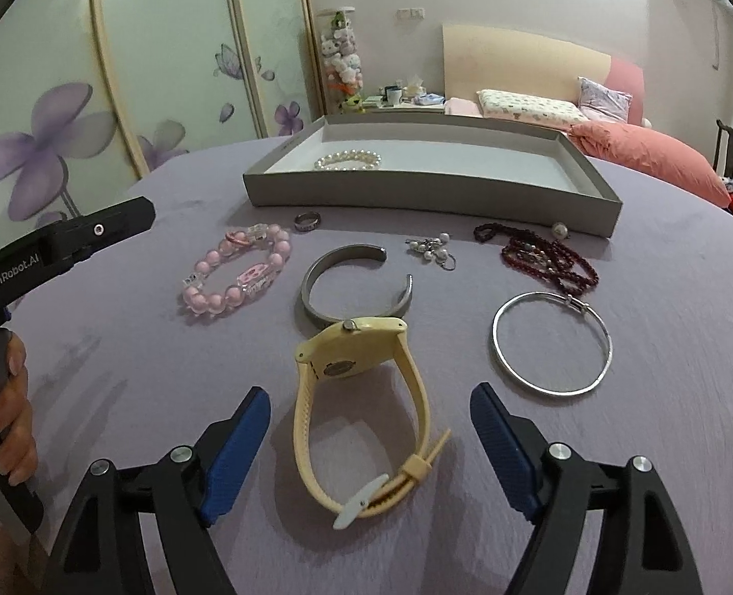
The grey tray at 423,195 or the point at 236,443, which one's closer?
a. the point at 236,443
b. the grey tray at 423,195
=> a.
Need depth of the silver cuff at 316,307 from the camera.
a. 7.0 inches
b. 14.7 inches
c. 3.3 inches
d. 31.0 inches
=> a.
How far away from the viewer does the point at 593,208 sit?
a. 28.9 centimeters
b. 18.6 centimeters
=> b.
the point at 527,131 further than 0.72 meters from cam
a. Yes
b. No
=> b.
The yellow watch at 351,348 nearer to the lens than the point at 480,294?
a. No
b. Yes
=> b.
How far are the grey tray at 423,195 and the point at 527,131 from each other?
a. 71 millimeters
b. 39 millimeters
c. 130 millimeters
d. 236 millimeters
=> d.
